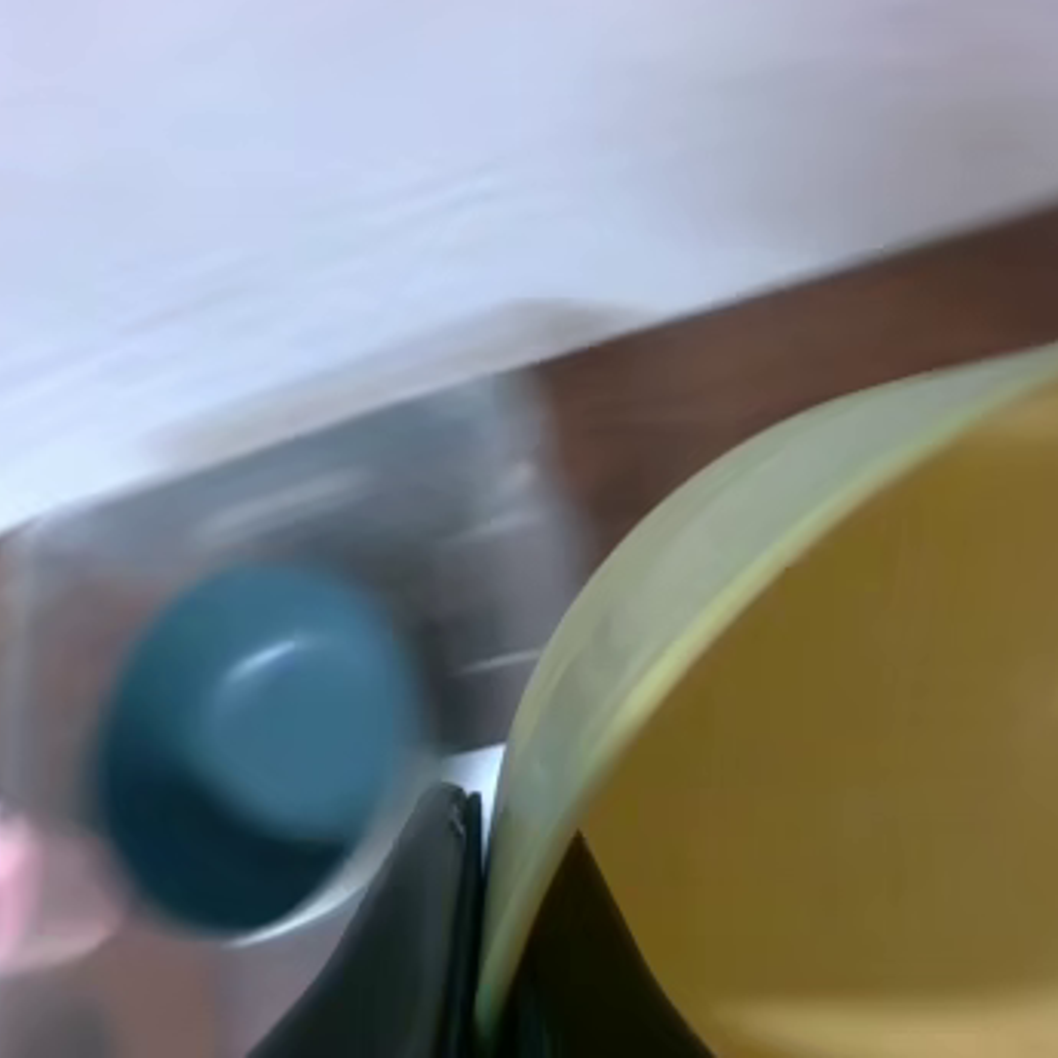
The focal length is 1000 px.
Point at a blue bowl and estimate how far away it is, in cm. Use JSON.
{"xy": [256, 740], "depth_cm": 50.2}
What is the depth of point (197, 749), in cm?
49.3
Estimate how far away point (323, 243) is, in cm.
44.1
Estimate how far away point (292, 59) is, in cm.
35.2
